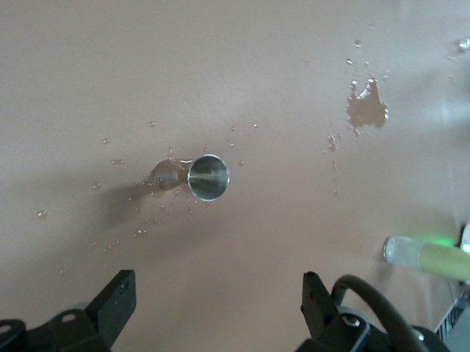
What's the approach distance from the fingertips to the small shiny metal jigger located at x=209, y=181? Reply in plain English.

In the pointing direction, the distance still to close between the jaws and the small shiny metal jigger located at x=209, y=181 is 5.8 inches.

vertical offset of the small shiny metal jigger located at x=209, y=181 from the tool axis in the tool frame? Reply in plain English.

The up/down move of the end effector in its own frame that lines it up with the small shiny metal jigger located at x=209, y=181 is 1.8 inches up.

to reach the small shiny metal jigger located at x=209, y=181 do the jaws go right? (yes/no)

no

